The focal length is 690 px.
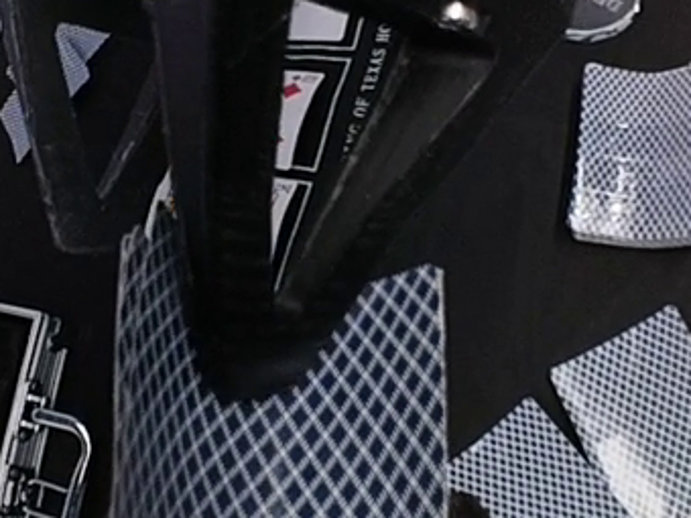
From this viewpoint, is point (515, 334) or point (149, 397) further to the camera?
point (515, 334)

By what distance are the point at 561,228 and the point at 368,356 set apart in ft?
0.761

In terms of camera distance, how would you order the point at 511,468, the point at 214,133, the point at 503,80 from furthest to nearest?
the point at 511,468 → the point at 503,80 → the point at 214,133

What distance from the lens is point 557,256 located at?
30.0cm

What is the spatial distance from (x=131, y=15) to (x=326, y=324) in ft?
0.316

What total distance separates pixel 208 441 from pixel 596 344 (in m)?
0.234

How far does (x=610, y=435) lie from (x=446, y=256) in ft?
0.364

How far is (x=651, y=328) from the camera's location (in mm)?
273

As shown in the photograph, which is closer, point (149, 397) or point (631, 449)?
point (149, 397)

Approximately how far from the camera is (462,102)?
0.322 ft

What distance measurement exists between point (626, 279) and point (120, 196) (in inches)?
8.56

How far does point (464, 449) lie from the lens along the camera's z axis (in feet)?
0.946

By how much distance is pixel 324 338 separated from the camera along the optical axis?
0.095m

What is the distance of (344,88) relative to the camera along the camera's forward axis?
1.216 feet

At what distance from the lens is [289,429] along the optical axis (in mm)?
85

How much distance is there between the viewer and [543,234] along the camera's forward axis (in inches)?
12.04

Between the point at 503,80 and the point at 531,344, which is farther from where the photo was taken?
the point at 531,344

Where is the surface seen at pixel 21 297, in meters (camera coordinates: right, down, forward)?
(-0.204, 0.028, 0.406)

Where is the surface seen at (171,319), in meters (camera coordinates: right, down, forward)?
(-0.023, 0.008, 0.089)

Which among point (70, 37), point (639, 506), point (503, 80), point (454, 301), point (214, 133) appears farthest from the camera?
point (70, 37)

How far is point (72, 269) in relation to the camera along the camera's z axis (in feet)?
1.306

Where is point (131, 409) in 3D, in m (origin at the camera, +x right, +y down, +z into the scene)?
(-0.028, 0.021, 0.088)

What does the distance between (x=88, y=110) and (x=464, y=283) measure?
0.283 m
